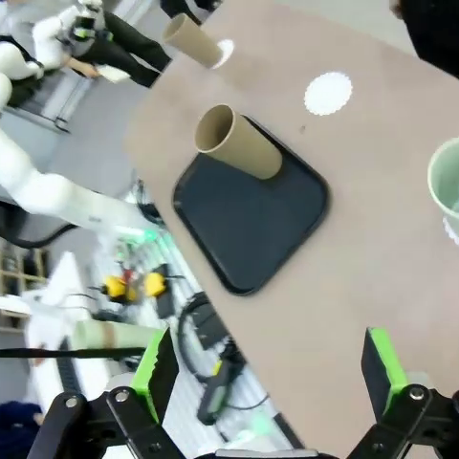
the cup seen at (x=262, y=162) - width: 7.5cm
